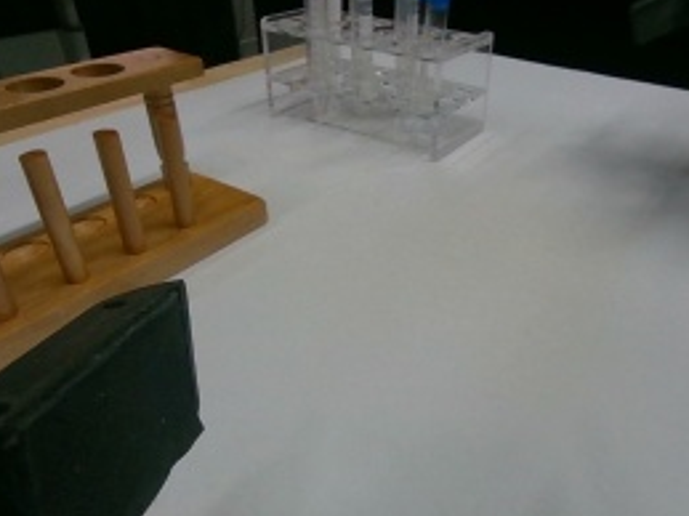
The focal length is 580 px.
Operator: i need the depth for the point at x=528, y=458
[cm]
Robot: 19.3 centimeters from the camera.
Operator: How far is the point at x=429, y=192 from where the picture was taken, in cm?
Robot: 36.7 centimeters from the camera.
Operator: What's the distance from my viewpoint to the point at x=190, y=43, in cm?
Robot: I'd say 257.9 centimeters.
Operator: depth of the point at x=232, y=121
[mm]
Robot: 480 millimeters, roughly.
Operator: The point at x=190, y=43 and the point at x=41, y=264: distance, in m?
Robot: roughly 2.519 meters
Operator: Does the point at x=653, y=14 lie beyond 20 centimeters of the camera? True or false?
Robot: true
